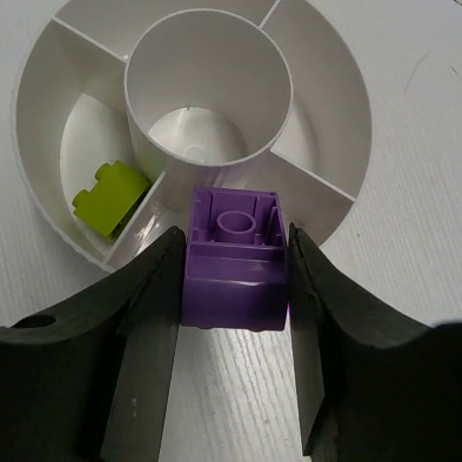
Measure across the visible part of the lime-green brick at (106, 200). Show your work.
Physical span ≈ 3.0 cm
Edges: (89, 225), (128, 168)
Span in the image = sqrt((128 - 89)^2 + (225 - 168)^2) = 69 px
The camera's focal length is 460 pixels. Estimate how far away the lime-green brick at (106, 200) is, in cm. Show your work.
Distance = focal length * physical span / span in the image = 460 * 3.0 / 69 = 20.0 cm
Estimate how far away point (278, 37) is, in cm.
22.3
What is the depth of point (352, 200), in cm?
19.2
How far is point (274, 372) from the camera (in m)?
0.26
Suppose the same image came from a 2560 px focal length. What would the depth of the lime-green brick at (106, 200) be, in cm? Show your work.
Distance = focal length * physical span / span in the image = 2560 * 3.0 / 69 = 111.3 cm
